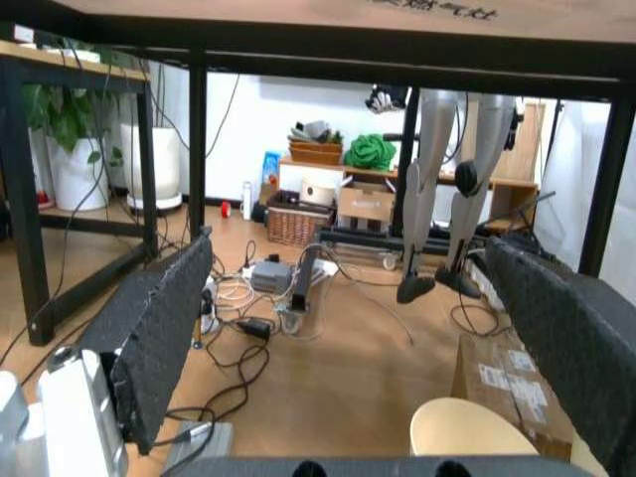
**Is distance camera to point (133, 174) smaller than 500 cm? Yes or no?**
Yes.

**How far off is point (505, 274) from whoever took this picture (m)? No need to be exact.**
0.12 m.

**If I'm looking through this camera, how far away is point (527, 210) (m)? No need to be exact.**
2.28 m.

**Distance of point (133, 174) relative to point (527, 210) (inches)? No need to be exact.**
112 in.

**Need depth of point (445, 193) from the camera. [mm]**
2388 mm.

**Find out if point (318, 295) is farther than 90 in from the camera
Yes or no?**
No.

